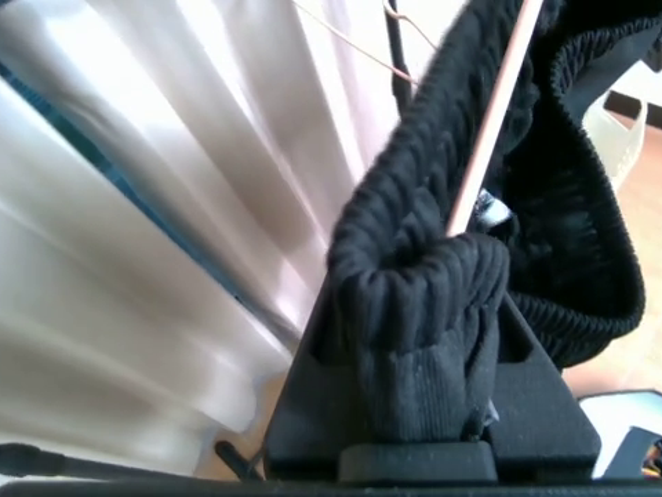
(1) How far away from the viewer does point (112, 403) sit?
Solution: 0.920 m
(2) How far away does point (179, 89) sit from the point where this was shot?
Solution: 0.685 m
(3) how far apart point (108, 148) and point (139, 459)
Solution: 0.755 m
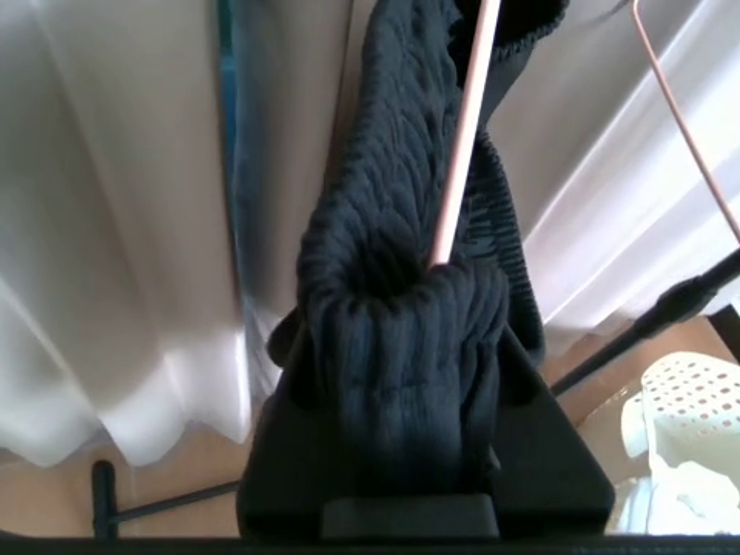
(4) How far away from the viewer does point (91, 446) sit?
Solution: 1.032 m
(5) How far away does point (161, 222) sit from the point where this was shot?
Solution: 0.509 m
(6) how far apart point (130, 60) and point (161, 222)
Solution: 0.183 m
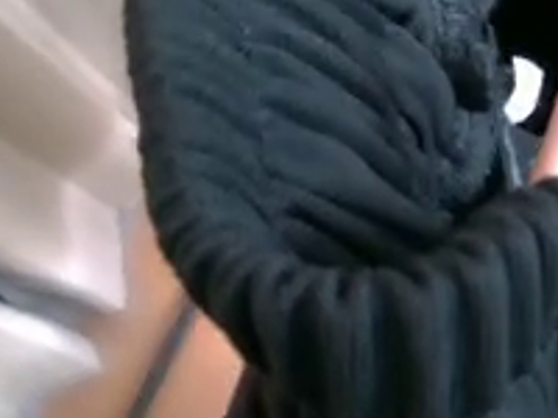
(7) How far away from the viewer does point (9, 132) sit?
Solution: 0.992 m
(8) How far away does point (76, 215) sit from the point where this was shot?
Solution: 1.175 m
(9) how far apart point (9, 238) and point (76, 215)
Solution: 0.163 m
